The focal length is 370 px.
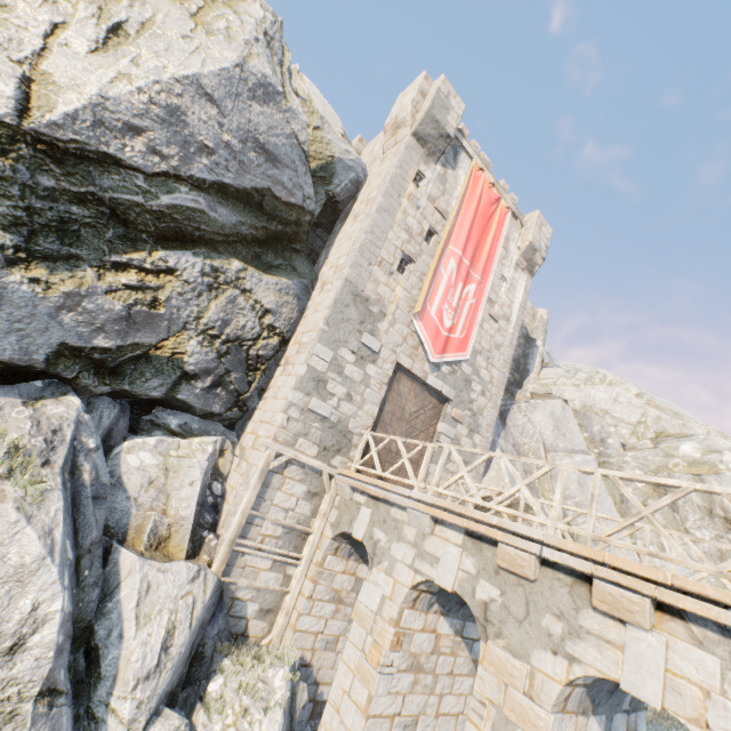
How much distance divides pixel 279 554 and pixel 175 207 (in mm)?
9004

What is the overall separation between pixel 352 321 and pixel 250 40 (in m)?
8.31

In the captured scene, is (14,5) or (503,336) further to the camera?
(503,336)

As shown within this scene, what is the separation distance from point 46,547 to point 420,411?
10.3 metres

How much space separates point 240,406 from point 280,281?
4022mm

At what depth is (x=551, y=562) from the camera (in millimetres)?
5754

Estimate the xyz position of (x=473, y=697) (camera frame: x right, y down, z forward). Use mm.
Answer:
(1669, 5131, 5652)

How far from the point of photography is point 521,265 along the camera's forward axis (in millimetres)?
17312

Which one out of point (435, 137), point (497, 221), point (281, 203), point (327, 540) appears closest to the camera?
point (327, 540)

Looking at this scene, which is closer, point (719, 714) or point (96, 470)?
point (719, 714)

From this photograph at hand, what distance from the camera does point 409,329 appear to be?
12.8 m

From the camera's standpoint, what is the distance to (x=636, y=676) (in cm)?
445

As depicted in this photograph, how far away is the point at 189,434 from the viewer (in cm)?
995

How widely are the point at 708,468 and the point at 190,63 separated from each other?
26.6 m

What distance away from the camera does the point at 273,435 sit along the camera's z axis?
9.64 m

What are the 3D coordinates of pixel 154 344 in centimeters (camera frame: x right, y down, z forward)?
(-496, -50, 860)

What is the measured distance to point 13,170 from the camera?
21.2 feet

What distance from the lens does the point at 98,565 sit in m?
6.72

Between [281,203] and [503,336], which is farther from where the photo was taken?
[503,336]

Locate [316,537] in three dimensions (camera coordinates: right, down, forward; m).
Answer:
(-1.33, 4.71, 10.02)

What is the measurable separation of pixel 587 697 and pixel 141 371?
10.5 m

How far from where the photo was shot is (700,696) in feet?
13.4

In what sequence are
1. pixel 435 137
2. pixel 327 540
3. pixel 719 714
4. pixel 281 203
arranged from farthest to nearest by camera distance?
1. pixel 435 137
2. pixel 281 203
3. pixel 327 540
4. pixel 719 714
